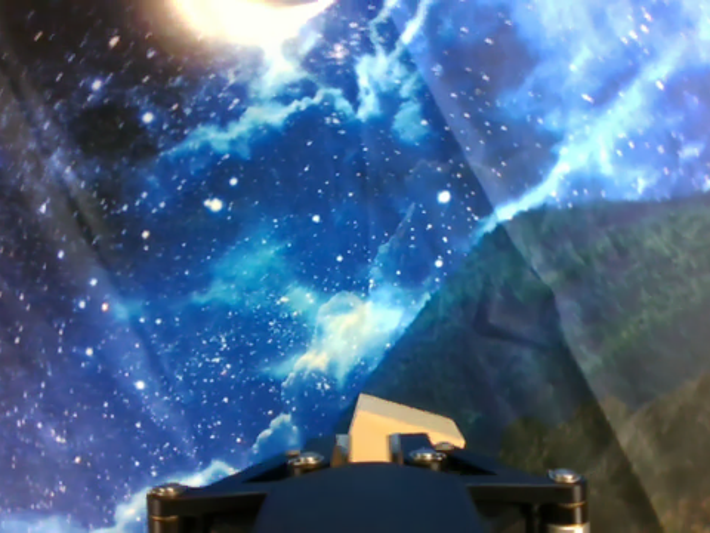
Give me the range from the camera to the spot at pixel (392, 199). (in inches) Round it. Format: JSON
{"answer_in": 17}

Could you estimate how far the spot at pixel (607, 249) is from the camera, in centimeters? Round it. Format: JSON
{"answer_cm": 42}

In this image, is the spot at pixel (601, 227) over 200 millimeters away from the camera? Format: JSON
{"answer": true}

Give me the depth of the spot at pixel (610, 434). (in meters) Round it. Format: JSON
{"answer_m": 0.41}

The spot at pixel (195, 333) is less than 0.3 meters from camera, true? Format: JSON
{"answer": false}

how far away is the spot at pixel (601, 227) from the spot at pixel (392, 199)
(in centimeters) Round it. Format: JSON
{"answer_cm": 13}

